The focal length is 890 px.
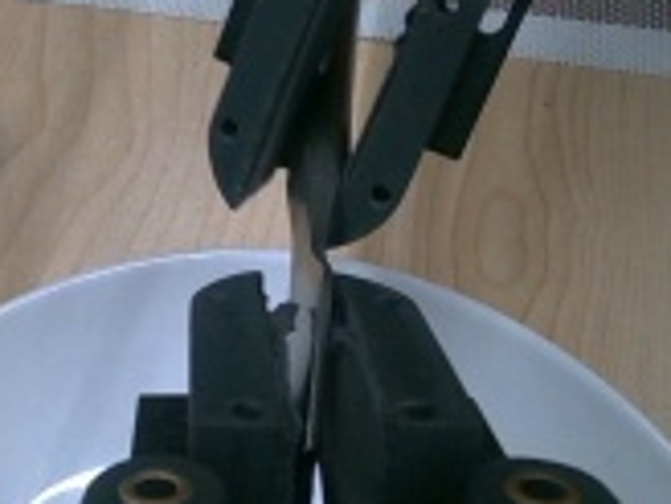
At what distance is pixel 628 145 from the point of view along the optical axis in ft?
0.762

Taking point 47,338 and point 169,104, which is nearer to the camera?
point 47,338

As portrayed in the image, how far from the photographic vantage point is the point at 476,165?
0.746 feet

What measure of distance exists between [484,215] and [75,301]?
10.0cm

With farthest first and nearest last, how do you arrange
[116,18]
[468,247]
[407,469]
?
[116,18] > [468,247] > [407,469]

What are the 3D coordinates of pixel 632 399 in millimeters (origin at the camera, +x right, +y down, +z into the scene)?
(64, 32, 203)

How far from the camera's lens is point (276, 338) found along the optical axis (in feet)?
0.318

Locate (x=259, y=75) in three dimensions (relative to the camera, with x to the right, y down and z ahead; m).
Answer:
(-0.011, -0.025, 0.129)

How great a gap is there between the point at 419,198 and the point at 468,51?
9.2cm

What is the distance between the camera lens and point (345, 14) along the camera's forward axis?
13.1 centimetres

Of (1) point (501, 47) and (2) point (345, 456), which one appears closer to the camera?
(2) point (345, 456)

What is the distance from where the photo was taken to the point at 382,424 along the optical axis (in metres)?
0.080

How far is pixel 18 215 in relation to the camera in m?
0.215

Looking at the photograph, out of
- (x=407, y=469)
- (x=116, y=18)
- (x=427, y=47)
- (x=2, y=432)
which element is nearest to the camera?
(x=407, y=469)

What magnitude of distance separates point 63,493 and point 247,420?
0.378 ft

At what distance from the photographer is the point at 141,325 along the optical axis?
18.4 cm

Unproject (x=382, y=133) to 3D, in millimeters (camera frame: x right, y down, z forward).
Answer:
(6, -16, 127)

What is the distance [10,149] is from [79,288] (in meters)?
0.064

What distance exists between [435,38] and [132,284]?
0.291 ft

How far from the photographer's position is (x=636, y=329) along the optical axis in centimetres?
21.1

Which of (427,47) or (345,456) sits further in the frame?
(427,47)

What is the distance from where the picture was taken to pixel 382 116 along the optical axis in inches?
4.97

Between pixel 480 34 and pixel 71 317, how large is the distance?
100mm
